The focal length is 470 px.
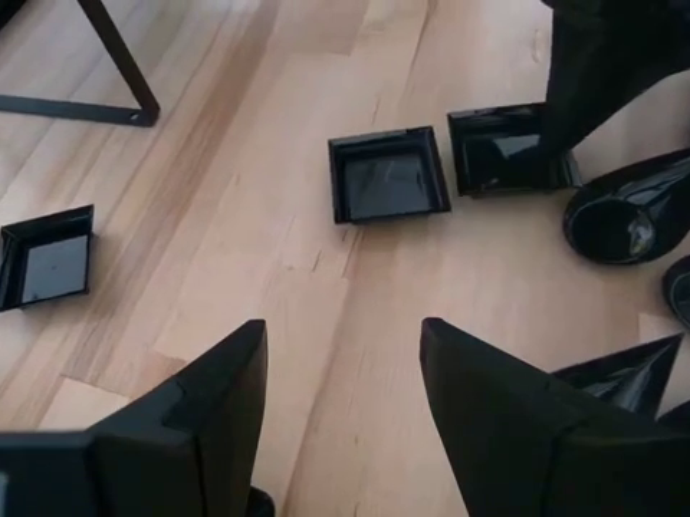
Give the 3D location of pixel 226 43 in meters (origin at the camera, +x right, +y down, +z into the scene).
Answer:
(-0.095, -0.172, 0.366)

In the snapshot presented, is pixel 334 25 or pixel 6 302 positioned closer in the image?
pixel 6 302

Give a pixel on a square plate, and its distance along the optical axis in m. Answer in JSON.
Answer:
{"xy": [511, 144], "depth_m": 0.277}

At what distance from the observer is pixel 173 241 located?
0.901ft

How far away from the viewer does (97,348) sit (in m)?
0.24

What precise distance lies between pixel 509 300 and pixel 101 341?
218mm

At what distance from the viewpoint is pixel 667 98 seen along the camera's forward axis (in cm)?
29.6

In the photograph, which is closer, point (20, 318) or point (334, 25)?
point (20, 318)

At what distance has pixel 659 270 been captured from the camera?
9.48 inches

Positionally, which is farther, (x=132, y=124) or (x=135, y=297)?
(x=132, y=124)

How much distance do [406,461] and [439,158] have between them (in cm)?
16.5

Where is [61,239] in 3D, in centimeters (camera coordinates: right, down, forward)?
(-17.9, -1.2, 27.7)

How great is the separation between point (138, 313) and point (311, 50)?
9.04 inches

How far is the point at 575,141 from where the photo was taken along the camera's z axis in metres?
0.26

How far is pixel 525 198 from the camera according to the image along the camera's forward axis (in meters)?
0.27

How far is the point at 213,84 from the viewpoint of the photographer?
0.34m

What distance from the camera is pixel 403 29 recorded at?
35.2 centimetres

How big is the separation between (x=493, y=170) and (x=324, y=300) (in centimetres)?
12.1
